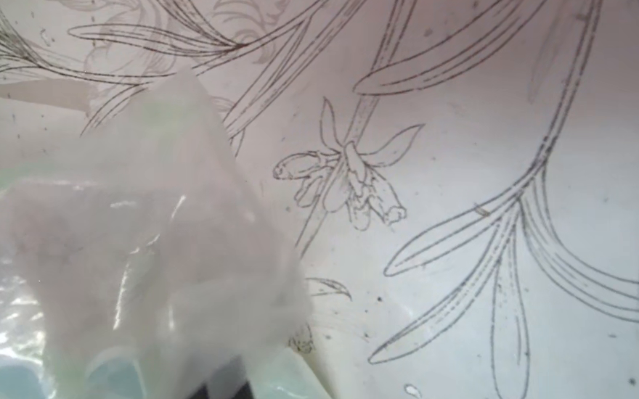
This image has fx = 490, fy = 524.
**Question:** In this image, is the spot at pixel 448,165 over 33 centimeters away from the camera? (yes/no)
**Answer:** No

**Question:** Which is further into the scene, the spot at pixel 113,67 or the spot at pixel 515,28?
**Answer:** The spot at pixel 113,67 sits farther back.

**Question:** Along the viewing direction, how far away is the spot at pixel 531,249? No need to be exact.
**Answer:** That's 15 centimeters.

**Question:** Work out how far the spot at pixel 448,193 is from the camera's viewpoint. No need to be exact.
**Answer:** Roughly 15 centimeters.

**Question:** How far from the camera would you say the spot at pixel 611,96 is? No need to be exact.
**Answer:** 13 centimeters or so.

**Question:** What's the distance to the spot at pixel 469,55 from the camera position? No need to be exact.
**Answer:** About 14 centimeters from the camera.

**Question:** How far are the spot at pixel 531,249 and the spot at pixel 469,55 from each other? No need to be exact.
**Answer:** Approximately 5 centimeters.

